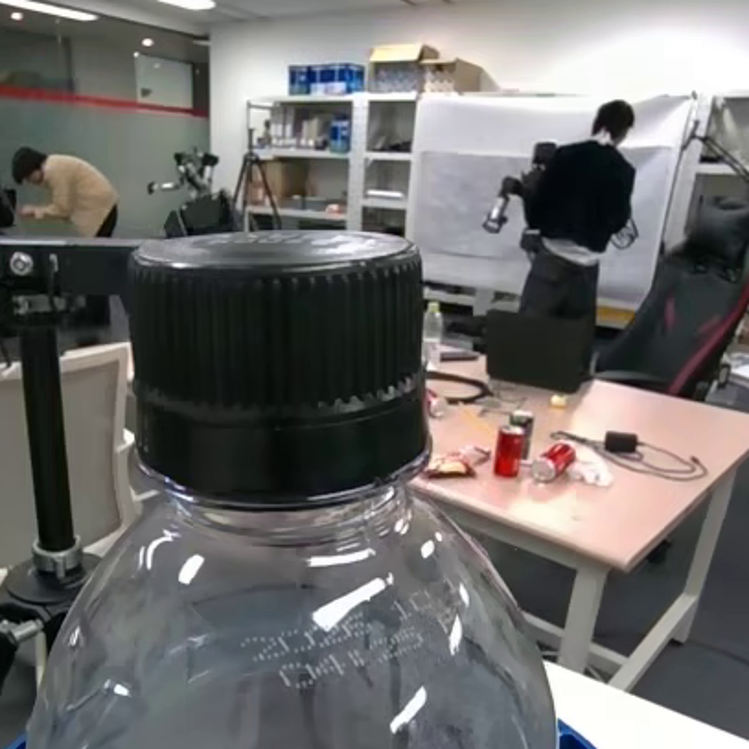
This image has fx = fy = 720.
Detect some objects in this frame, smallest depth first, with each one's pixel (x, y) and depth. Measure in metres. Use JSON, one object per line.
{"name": "red soda can", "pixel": [510, 438], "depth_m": 1.461}
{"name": "red soda can", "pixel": [551, 464], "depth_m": 1.483}
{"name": "black laptop", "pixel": [541, 352], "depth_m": 2.077}
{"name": "clear water bottle", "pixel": [429, 356], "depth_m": 2.254}
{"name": "whiteboard", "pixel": [464, 146], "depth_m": 5.739}
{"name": "cardboard box", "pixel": [438, 76], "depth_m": 6.275}
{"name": "cardboard box", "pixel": [394, 69], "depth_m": 6.476}
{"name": "white shelf", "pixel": [330, 100], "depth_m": 6.739}
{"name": "blue box", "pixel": [299, 76], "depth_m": 6.886}
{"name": "white shelf", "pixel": [389, 205], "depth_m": 6.935}
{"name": "white shelf", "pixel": [322, 216], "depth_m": 7.349}

